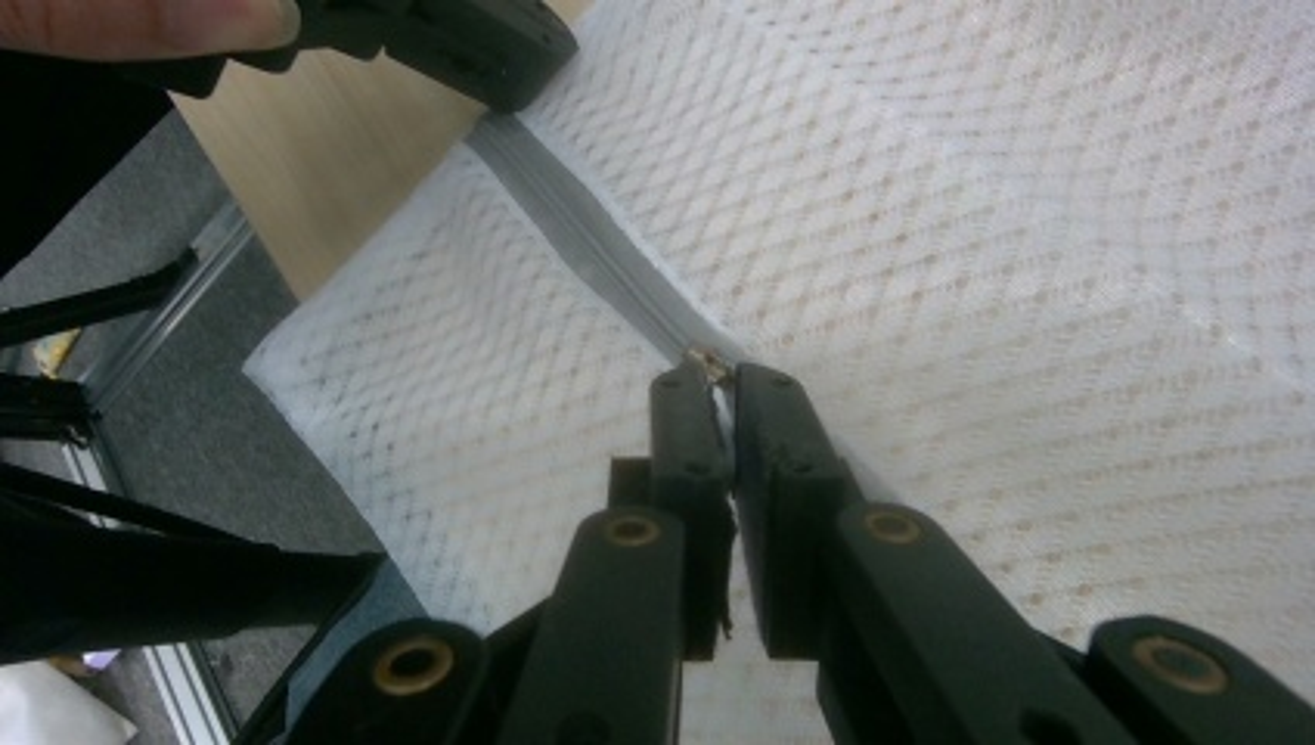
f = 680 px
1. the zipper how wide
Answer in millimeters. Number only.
16
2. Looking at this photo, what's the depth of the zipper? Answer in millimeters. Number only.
170
